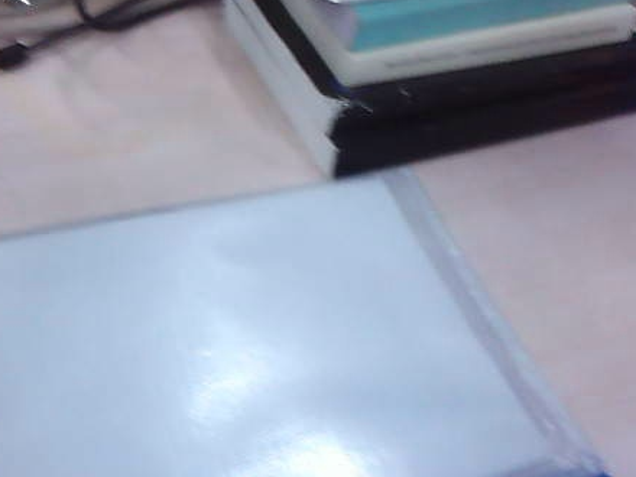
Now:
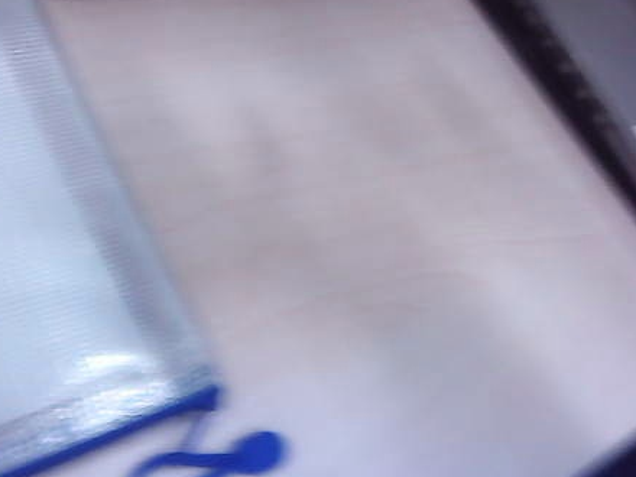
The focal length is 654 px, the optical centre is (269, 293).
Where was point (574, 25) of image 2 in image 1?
out of view
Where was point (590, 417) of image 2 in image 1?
out of view
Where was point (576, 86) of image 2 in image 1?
out of view
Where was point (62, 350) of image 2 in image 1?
[380, 440]
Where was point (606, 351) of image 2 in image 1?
out of view
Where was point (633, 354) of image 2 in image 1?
out of view
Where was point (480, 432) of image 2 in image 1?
out of view
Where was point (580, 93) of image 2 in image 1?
out of view
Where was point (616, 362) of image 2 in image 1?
out of view
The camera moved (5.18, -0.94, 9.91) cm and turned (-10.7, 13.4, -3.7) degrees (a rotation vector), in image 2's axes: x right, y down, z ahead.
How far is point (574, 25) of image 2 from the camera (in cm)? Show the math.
Same point in image 1: out of view, so can't triangulate
Estimated depth ≈ 44.1 cm
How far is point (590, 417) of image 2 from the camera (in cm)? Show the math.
Same point in image 1: out of view, so can't triangulate
Estimated depth ≈ 32.4 cm
